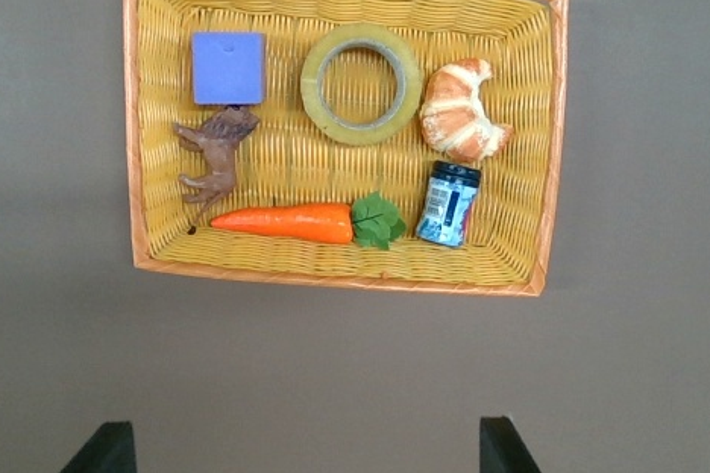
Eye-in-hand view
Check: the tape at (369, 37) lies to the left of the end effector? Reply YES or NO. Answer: NO
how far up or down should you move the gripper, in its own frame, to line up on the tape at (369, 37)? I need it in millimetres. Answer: up 180
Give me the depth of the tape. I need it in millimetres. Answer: 549
